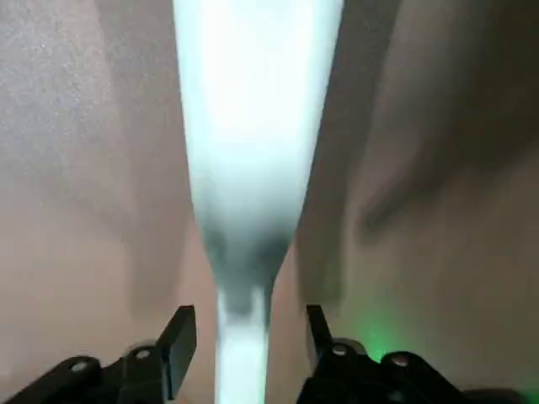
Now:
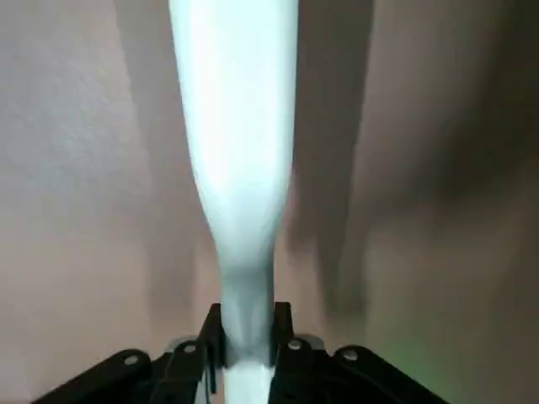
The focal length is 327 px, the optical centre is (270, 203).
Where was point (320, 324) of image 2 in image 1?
[296, 303]
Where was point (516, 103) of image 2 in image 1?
[522, 91]
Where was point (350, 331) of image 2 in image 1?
[325, 308]
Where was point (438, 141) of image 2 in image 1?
[431, 131]
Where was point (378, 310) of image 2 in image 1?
[354, 290]
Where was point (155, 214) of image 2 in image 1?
[113, 208]
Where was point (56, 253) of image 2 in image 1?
[3, 249]
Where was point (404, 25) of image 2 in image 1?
out of view
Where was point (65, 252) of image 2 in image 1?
[13, 247]
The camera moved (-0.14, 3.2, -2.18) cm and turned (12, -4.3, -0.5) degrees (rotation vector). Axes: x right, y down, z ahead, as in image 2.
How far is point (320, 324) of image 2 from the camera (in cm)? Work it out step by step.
Match in image 1: (296, 303)
Lens distortion: small
Corrected for the turn = (296, 303) rotated by (-12, 4.3, 0.5) degrees = (323, 386)
Disparity in y = 386 - 324 = 62 px
Pixels from centre = 386 - 203 = 183 px
Depth = (focal length · move down - pixels from centre · move ahead) / disparity = (327 · 3.2 - 183 · (-2.18)) / 62 = (1046.4 - (-398.94)) / 62 = 1445.34 / 62 = 23.3 cm
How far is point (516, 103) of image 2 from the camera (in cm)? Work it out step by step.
Match in image 1: (522, 91)
Lens distortion: small
Corrected for the turn = (522, 91) rotated by (-12, 4.3, 0.5) degrees = (550, 161)
Disparity in y = 161 - 103 = 58 px
Pixels from centre = 161 - 203 = -42 px
Depth = (focal length · move down - pixels from centre · move ahead) / disparity = (327 · 3.2 - (-42) · (-2.18)) / 58 = (1046.4 - 91.56) / 58 = 954.84 / 58 = 16.5 cm
